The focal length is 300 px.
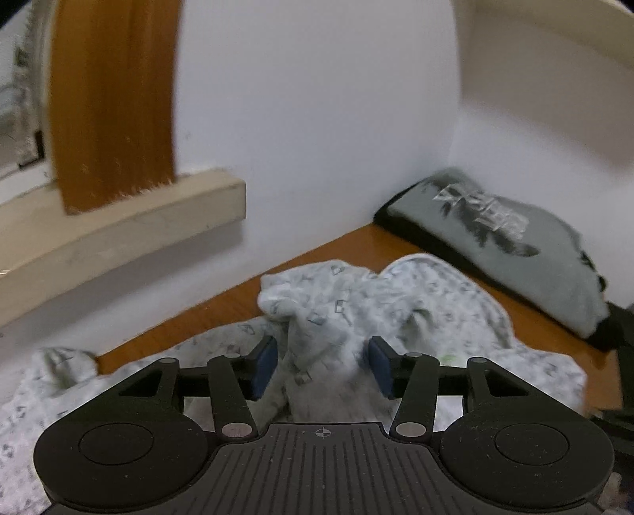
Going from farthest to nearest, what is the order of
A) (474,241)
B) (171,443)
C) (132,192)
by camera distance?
1. (474,241)
2. (132,192)
3. (171,443)

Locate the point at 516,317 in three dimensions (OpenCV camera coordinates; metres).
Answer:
(0.218, 0.053, 0.281)

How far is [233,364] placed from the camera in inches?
3.88

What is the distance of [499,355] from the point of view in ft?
0.717

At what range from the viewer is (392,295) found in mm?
182

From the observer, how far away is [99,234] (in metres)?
0.116

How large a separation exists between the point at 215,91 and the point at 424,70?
33.6 centimetres

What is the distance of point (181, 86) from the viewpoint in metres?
0.138

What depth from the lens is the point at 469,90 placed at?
481 millimetres

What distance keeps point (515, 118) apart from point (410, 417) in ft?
2.080

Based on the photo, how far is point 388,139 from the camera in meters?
0.358

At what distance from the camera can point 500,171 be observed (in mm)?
521

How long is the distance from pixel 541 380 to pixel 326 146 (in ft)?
0.951

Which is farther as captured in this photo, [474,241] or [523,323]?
[474,241]

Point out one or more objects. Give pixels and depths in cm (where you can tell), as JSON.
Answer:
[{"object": "window sill", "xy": [119, 238]}, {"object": "folded grey shirt", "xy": [515, 246], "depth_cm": 33.1}]

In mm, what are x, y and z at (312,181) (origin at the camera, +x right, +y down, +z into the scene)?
(-12, -88, 282)

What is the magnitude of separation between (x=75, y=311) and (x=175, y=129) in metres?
0.137

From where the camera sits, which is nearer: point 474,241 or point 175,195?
point 175,195
